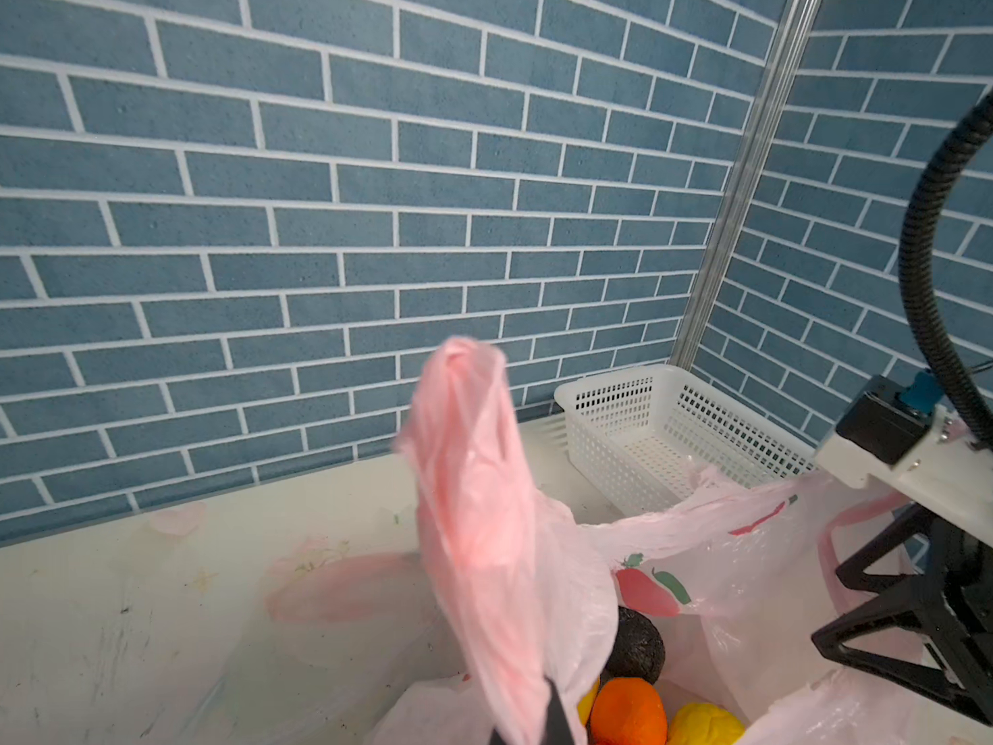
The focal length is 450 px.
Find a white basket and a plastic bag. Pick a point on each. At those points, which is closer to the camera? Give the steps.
White basket: at (645, 417), depth ≈ 78.5 cm
Plastic bag: at (829, 723), depth ≈ 25.7 cm
Comparison: 25.7 < 78.5
Closer: plastic bag
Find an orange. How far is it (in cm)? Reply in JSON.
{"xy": [627, 721], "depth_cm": 33.9}
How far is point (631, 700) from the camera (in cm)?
34.7
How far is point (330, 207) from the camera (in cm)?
48.3
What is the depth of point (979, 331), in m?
0.571
